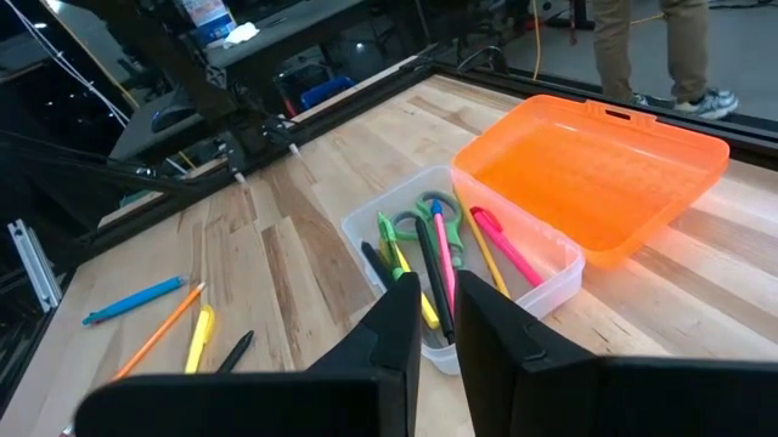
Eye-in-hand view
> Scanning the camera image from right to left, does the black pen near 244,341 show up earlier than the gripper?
no
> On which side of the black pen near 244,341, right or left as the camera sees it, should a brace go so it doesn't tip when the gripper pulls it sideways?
right
